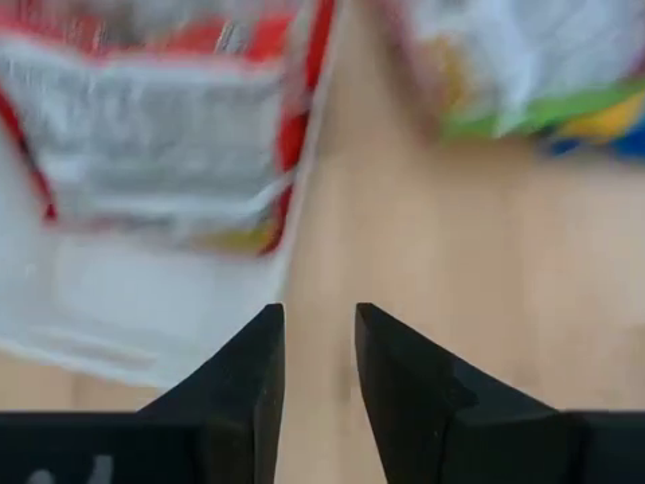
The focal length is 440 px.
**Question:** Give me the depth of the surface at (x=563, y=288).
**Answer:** 23 cm

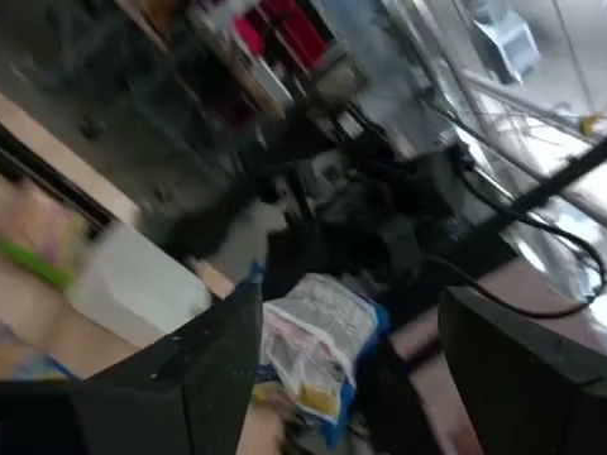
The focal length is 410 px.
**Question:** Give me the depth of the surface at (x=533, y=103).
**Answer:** 419 cm

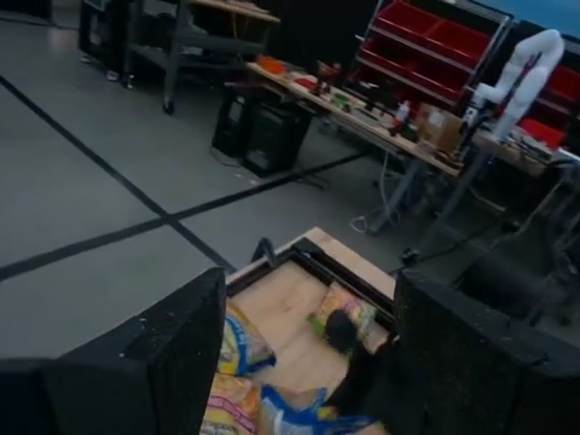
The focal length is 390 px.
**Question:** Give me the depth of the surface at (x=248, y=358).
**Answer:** 58 cm

